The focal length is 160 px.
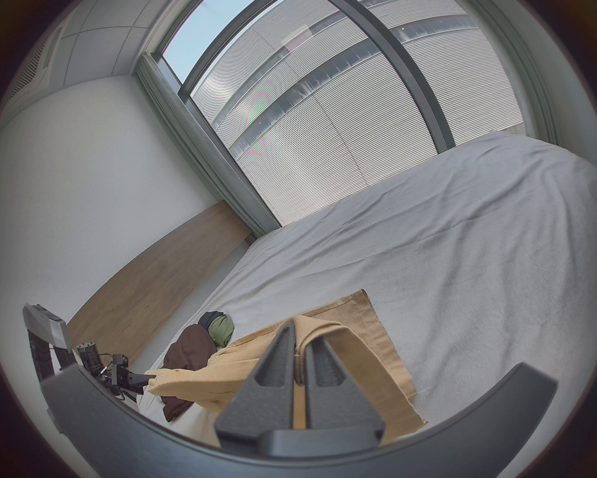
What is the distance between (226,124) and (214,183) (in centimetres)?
51.0

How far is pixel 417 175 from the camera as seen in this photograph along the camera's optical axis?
24.36 inches

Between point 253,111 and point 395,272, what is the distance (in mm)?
1329

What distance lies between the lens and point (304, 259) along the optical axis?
23.80 inches

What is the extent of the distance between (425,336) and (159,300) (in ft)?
3.73

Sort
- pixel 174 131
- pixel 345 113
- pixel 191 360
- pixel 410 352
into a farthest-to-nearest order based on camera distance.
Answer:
pixel 174 131
pixel 345 113
pixel 191 360
pixel 410 352

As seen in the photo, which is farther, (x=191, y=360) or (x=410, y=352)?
(x=191, y=360)

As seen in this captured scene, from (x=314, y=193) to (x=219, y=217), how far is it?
789 millimetres

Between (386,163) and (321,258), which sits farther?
(386,163)

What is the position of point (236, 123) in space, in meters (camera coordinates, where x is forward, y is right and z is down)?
(1.068, -0.489, -0.923)

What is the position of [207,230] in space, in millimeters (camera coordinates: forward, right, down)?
(1127, -686, -66)

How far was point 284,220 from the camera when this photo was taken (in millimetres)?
1381

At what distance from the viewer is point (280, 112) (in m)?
0.95

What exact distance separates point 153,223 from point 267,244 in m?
0.82

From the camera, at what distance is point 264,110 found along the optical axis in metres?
0.96

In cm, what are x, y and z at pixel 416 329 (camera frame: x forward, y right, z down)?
(19.3, 18.2, 13.7)

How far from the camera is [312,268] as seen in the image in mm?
522

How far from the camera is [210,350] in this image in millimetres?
420

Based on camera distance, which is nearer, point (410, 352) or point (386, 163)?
point (410, 352)

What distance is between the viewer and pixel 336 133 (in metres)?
0.91

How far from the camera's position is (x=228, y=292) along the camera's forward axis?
0.77 meters

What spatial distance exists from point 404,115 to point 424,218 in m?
0.84

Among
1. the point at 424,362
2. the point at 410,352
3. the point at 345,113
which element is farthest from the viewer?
the point at 345,113
